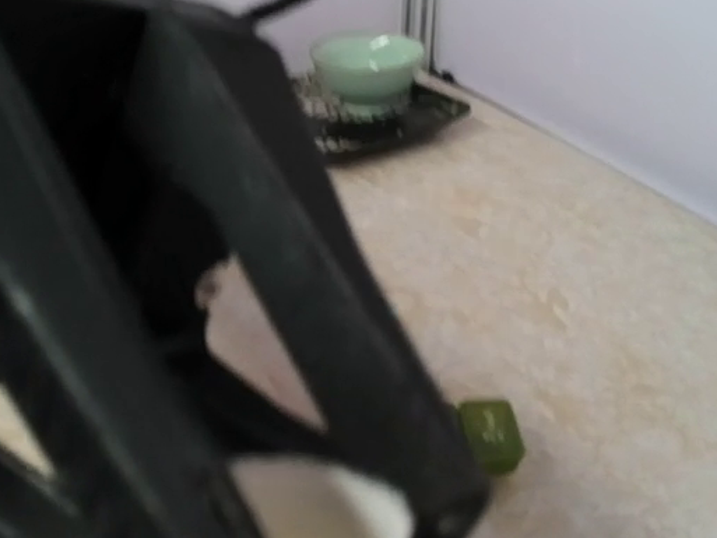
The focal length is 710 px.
the containers at [489, 433] or the glossy pale green bowl at [368, 63] farther away ... glossy pale green bowl
the spot at [324, 194] z-depth (centimeters) ... 9
the spot at [686, 70] / the dark tray at [431, 116] distance (centimeters) ... 25
depth at the dark tray at [431, 116] (centimeters) ... 72
sensor-to-spot at [596, 424] distance (centimeters) ... 39
